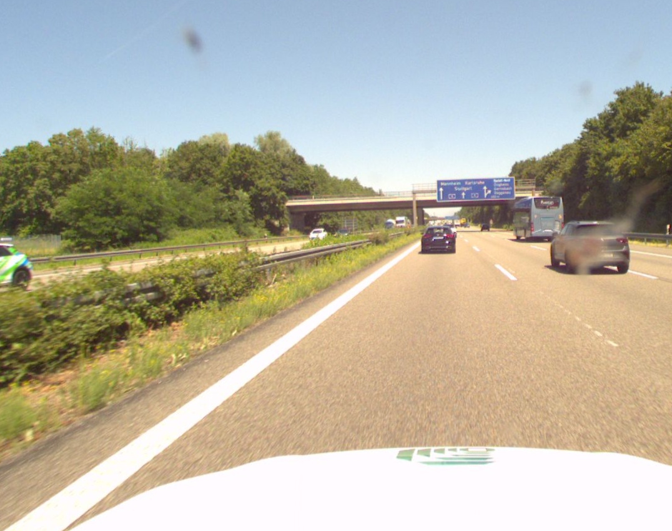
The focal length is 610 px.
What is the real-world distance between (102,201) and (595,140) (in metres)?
59.8

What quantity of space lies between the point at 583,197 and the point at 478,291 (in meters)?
63.6

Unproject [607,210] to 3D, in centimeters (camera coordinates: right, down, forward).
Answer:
(2892, -569, 6008)

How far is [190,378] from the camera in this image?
6.65 meters

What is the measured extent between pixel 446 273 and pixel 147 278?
34.2 feet

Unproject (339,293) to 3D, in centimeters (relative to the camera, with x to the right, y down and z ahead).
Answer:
(18, 60, 1400)

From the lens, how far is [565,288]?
13467 mm

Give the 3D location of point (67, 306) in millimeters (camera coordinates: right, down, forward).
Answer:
(-2966, 427, 7589)

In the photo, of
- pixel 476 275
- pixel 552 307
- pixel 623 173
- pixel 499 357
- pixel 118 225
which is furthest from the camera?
pixel 118 225

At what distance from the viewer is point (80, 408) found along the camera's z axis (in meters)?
5.87

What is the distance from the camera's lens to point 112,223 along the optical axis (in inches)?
3011

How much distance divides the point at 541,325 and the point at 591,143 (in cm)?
7069

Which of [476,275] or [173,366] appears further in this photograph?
[476,275]

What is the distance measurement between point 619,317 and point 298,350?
16.6 feet

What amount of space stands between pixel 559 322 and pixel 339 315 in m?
3.73

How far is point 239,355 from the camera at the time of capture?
763cm

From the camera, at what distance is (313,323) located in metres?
9.80

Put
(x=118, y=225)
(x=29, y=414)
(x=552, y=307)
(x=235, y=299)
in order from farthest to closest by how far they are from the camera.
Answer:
(x=118, y=225)
(x=235, y=299)
(x=552, y=307)
(x=29, y=414)

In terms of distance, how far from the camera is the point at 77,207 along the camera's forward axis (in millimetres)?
74958

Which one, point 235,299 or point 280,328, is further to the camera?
point 235,299

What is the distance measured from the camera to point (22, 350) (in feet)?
22.9

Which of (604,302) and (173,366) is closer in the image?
(173,366)

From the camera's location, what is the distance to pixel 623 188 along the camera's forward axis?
179 ft
